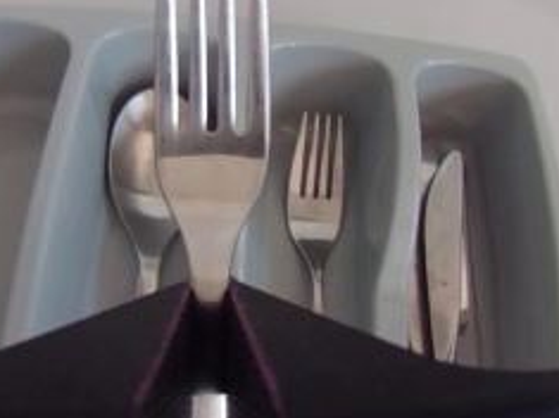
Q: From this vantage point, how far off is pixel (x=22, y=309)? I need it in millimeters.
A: 157 mm
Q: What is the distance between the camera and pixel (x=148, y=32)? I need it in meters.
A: 0.205 m
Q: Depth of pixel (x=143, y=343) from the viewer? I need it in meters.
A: 0.065 m
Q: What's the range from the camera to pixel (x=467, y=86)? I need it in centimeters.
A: 22.4 cm
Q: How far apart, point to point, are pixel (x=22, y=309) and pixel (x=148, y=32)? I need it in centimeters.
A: 11.9 cm
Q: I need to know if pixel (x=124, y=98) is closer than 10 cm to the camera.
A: no
